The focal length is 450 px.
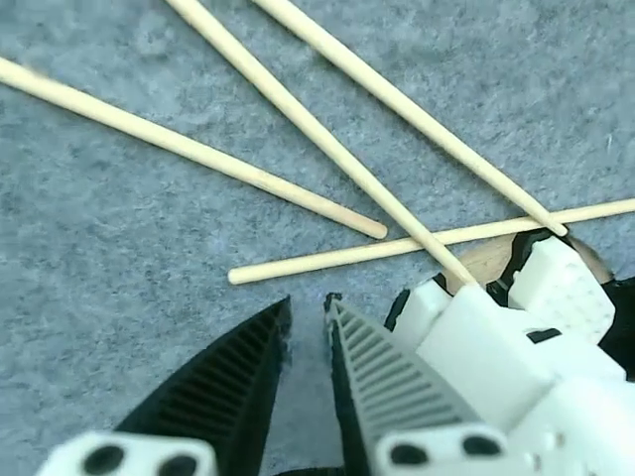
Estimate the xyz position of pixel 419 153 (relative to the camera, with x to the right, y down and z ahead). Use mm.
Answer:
(35, -30, 154)

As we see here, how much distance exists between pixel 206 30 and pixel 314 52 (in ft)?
0.100

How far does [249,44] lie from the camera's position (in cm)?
12.6

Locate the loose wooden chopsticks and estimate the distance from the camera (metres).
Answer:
(317, 136), 0.140 metres

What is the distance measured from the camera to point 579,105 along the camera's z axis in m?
0.158

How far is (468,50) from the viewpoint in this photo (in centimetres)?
14.0

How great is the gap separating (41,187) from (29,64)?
0.035 metres

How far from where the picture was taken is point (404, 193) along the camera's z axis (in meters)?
0.161

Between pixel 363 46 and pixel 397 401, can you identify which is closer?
pixel 397 401

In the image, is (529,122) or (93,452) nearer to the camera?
(93,452)

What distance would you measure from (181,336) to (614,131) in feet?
0.585

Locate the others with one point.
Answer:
(198, 153)

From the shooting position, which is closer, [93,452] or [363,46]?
[93,452]

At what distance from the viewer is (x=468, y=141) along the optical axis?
0.512ft

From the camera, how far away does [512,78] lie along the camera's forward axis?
148mm

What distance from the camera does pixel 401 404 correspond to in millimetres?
88

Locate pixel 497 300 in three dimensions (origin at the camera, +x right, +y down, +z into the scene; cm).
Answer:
(8.0, 2.6, 19.8)

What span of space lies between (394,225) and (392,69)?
0.055 metres

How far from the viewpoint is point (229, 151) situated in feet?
0.457
